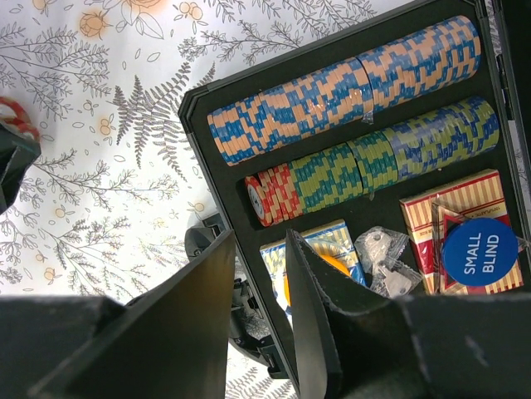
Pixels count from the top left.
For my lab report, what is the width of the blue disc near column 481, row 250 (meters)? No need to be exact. 0.05m.
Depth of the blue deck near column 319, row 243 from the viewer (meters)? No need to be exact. 0.23m.
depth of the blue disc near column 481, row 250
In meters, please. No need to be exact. 0.22m.
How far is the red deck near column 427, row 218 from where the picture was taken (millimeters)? 226mm.
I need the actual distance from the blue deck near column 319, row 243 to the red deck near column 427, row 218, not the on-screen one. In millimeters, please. 77mm.
